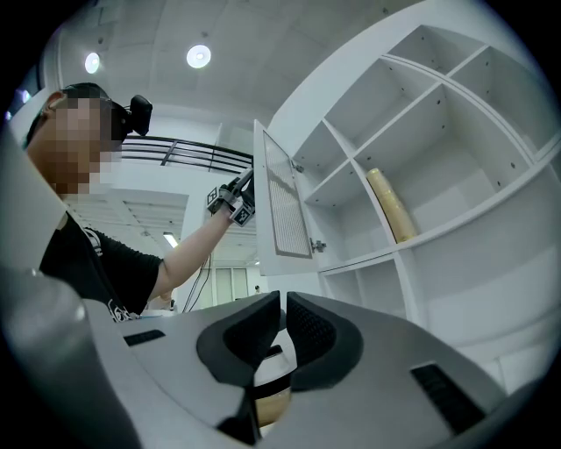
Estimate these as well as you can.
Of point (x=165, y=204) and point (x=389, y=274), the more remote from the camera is point (x=165, y=204).
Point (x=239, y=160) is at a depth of two thousand six hundred sixty-two millimetres.
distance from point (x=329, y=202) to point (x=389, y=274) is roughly four hundred forty-three millimetres
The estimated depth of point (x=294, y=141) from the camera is one thousand two hundred fifty-three millimetres.
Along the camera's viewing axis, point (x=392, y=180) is four hundred seventy millimetres out.
